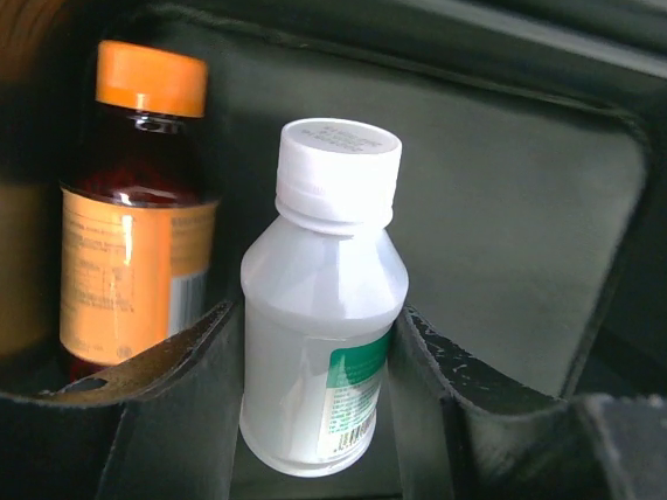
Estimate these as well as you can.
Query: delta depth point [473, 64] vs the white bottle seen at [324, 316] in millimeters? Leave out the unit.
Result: 47
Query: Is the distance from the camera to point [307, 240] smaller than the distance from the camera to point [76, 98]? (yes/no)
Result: yes
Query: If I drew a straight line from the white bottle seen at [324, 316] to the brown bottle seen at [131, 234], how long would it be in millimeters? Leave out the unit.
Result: 57
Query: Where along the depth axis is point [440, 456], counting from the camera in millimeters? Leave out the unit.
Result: 69
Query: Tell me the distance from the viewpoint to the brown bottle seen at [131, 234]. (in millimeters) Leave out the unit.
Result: 122
